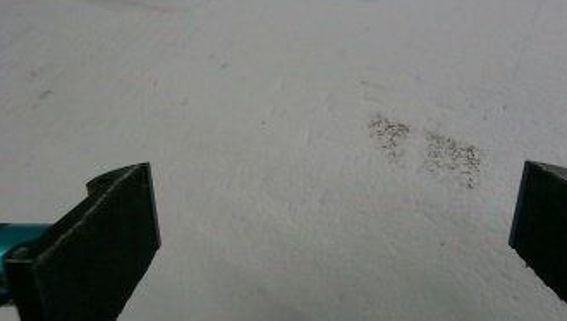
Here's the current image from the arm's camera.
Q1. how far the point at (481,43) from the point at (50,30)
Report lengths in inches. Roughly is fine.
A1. Approx. 12 in

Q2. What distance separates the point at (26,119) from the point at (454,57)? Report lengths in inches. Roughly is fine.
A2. Approx. 10 in

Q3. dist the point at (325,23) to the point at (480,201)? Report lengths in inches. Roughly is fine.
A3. Approx. 5 in

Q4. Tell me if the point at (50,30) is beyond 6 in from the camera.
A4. Yes

